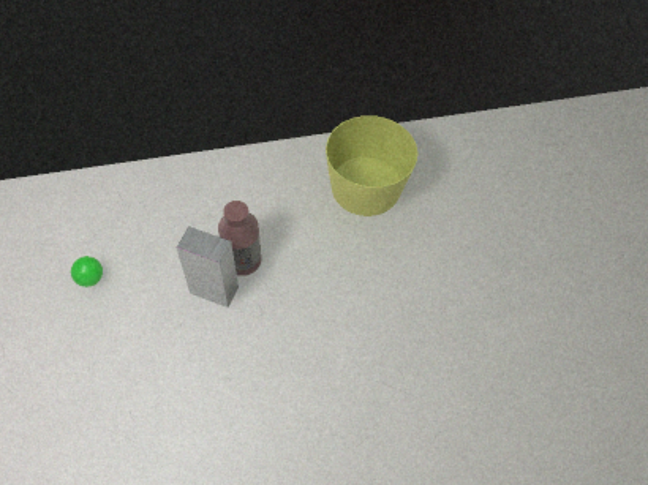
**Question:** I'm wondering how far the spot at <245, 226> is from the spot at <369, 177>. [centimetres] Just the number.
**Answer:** 23.4

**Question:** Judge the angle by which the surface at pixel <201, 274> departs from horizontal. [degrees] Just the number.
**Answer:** 90

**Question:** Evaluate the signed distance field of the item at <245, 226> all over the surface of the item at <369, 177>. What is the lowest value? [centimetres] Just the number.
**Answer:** 12.2

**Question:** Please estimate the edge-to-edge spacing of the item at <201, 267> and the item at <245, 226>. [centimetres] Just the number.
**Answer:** 1.6

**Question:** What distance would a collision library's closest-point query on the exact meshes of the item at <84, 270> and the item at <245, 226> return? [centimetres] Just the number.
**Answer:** 15.5

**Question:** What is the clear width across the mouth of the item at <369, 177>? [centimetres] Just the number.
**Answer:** 11.8

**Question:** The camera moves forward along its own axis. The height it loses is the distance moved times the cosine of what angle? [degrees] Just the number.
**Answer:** 32

